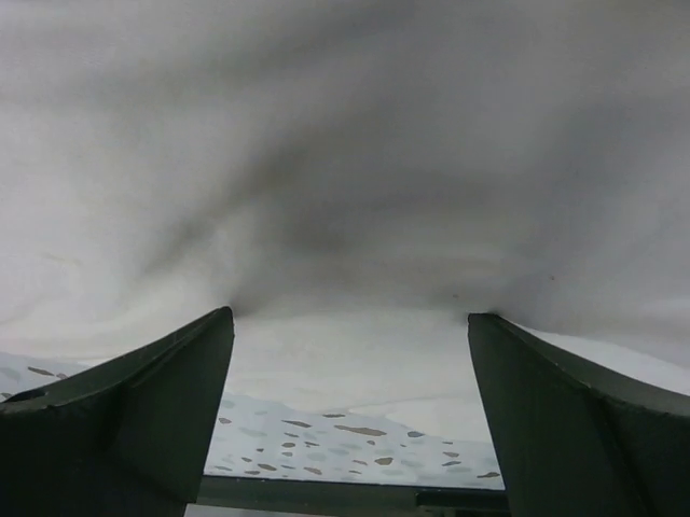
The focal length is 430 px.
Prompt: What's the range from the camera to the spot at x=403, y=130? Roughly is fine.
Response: Close to 10 cm.

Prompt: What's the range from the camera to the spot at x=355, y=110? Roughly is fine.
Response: Close to 9 cm.

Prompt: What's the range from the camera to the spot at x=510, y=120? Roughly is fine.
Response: Close to 9 cm.

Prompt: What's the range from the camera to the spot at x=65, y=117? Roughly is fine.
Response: Close to 10 cm.

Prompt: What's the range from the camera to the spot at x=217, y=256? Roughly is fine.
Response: Close to 14 cm.

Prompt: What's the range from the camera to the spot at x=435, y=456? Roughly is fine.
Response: Close to 28 cm.

